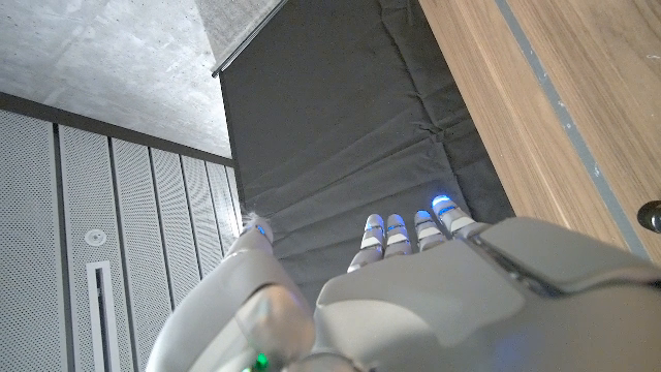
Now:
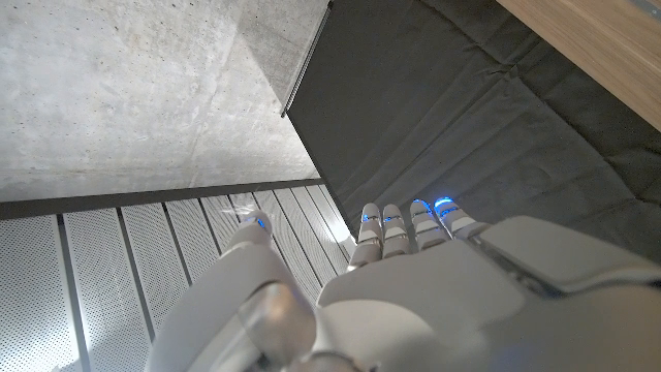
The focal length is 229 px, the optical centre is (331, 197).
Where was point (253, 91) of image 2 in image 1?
[179, 25]
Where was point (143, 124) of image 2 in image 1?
out of view
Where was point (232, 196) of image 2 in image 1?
[116, 142]
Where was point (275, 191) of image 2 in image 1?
[182, 157]
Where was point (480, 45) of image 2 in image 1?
[421, 98]
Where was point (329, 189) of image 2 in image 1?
[238, 179]
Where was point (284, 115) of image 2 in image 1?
[216, 75]
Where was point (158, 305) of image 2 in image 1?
out of view
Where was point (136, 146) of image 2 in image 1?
out of view
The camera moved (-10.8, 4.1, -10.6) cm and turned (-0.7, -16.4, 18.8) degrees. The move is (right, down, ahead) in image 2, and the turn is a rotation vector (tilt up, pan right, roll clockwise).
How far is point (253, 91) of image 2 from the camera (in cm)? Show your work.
Same point in image 1: (179, 25)
Lens distortion: small, but non-square pixels can throw off triangulation
Depth by eye: about 122.3 cm
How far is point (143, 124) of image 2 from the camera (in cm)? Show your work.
Same point in image 1: out of view, so can't triangulate
Depth by eye: about 104.1 cm
